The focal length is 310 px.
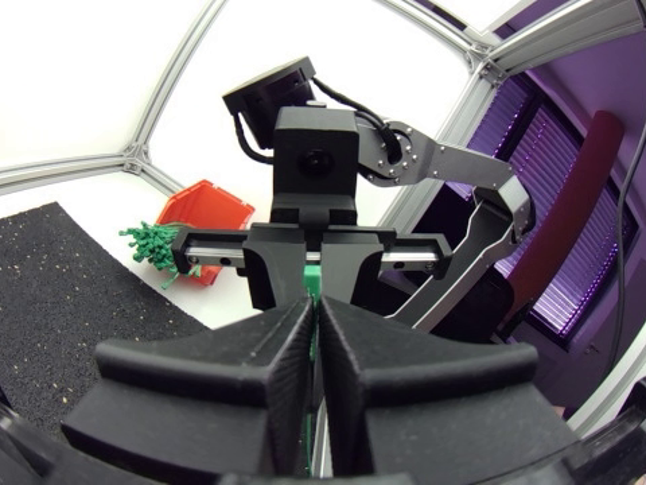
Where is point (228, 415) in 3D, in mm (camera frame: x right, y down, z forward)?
(-13, 24, 36)

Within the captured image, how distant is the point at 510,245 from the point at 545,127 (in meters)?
2.647

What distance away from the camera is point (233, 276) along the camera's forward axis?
63.8 centimetres

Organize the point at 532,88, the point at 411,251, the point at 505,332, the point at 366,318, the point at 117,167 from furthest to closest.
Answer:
the point at 532,88, the point at 505,332, the point at 117,167, the point at 411,251, the point at 366,318

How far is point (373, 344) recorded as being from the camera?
0.055 metres

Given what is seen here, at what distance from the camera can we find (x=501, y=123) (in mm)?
2214

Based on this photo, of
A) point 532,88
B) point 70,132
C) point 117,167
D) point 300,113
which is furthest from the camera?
point 532,88

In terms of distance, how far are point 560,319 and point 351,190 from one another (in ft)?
12.158

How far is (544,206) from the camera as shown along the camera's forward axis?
2.269m

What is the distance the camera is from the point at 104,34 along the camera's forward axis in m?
0.390

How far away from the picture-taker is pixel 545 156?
214.4 centimetres

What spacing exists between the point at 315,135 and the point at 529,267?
2452 millimetres

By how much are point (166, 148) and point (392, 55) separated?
0.665 m

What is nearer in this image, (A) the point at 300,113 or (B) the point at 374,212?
(A) the point at 300,113

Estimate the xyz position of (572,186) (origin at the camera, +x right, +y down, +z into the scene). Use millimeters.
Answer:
(1963, -389, 1772)

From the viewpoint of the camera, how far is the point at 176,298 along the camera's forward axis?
468 millimetres

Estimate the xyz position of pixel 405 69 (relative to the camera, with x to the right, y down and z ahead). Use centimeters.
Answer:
(21.1, -42.9, 65.7)

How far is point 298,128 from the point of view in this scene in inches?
5.49

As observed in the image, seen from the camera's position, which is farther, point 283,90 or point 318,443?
point 318,443

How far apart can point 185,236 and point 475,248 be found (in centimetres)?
35.1

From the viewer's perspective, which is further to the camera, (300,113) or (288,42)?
(288,42)

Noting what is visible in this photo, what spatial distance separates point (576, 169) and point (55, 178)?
2911mm

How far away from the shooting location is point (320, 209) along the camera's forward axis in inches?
6.28
